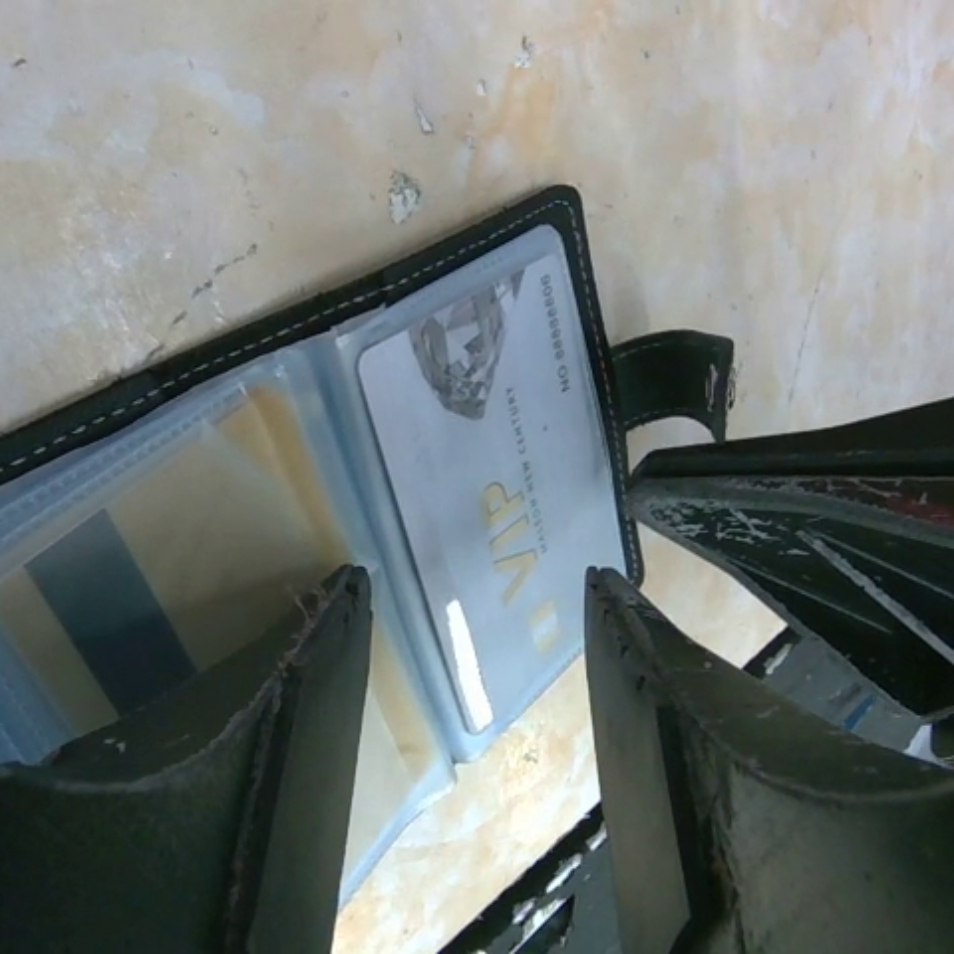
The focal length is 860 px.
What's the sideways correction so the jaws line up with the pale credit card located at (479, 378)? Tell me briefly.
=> Approximately 1 mm to the right.
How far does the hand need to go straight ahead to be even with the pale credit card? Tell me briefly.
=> It's 37 mm.
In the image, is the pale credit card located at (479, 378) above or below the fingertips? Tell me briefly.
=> In the image, the pale credit card located at (479, 378) is above the fingertips.
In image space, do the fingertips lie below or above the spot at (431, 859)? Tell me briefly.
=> In the image, the fingertips are above the spot at (431, 859).
